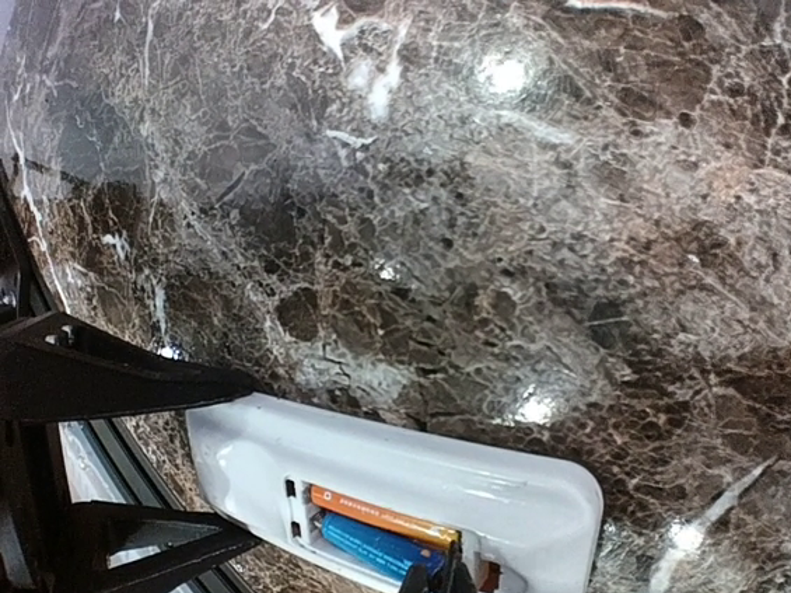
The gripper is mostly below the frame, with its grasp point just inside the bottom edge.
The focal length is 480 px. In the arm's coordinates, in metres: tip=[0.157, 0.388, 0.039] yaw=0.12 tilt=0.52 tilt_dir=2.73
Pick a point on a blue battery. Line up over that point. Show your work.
Blue battery: at (387, 553)
Spot straight below the gripper: (454, 559)
Offset right in the image ≈ -0.016 m
Offset up in the image ≈ -0.003 m
Image right, in the arm's axes = (cos(yaw), sin(yaw)) = (cos(0.12), sin(0.12)) = (0.993, 0.120)
Image up, in the arm's axes = (-sin(yaw), cos(yaw)) = (-0.120, 0.993)
Move = offset right × image right + offset up × image up = -0.016 × (0.993, 0.120) + (-0.003) × (-0.120, 0.993) = (-0.016, -0.005) m
Target = tip + move = (0.157, 0.388) + (-0.016, -0.005) = (0.141, 0.383) m
Distance to move = √((-0.016)² + (-0.005)²) = 0.017 m
Lined up before moving (within 0.02 m)? 0.017 < 0.02, so yes
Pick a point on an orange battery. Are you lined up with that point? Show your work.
Orange battery: at (331, 501)
Spot straight below the gripper: (454, 559)
Offset right in the image ≈ -0.035 m
Offset up in the image ≈ 0.006 m
Image right, in the arm's axes = (cos(yaw), sin(yaw)) = (cos(0.12), sin(0.12)) = (0.993, 0.120)
Image up, in the arm's axes = (-sin(yaw), cos(yaw)) = (-0.120, 0.993)
Move = offset right × image right + offset up × image up = -0.035 × (0.993, 0.120) + 0.006 × (-0.120, 0.993) = (-0.035, 0.002) m
Target = tip + move = (0.157, 0.388) + (-0.035, 0.002) = (0.122, 0.390) m
Distance to move = √((-0.035)² + 0.002²) = 0.035 m
Lined up (within 0.02 m)? 0.035 ≥ 0.02, so no
